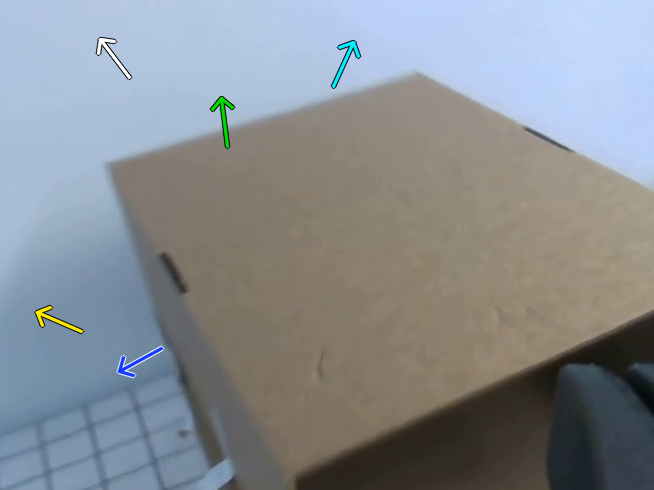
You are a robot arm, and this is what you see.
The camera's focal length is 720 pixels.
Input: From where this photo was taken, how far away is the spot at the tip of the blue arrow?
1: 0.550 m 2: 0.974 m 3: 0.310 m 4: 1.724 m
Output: 1
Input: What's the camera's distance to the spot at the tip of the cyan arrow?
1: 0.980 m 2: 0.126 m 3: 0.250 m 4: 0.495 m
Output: 4
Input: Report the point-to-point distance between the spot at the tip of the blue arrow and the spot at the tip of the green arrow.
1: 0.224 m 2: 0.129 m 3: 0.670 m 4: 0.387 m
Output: 1
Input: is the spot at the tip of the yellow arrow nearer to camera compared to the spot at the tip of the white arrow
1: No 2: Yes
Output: 1
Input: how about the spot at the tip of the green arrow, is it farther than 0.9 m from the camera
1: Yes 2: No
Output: 2
